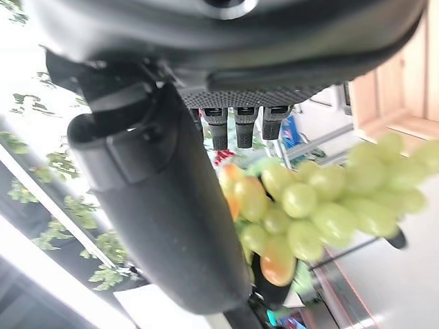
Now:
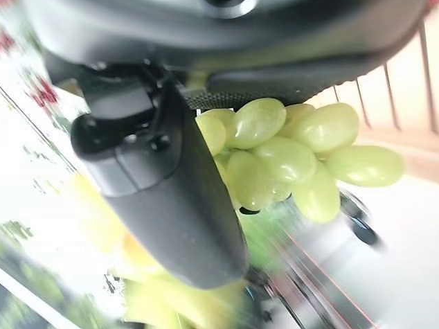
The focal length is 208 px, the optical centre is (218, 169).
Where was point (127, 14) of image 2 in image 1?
on the gripper
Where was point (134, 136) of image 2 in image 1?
moved
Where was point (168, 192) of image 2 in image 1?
moved
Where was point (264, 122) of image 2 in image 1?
moved
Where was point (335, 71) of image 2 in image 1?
on the gripper
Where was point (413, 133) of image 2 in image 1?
out of view
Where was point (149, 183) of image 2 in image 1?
moved
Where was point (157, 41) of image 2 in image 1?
on the gripper
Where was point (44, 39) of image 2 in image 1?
on the gripper
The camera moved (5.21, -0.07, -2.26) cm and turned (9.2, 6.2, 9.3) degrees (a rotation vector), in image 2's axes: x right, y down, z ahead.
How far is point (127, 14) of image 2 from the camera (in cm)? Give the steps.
Same point in image 1: it moves with the camera, so can't triangulate
Depth by eye ≈ 4.0 cm
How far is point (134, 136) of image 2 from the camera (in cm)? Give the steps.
Same point in image 1: it moved, so can't triangulate
Depth by eye ≈ 5.2 cm
